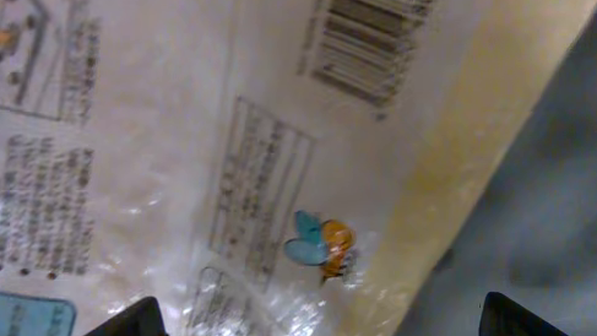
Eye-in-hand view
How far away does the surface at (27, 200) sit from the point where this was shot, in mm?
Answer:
About 103 mm.
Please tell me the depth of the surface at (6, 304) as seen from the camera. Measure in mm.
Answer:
Approximately 111 mm.
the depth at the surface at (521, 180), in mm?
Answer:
It's about 94 mm away.
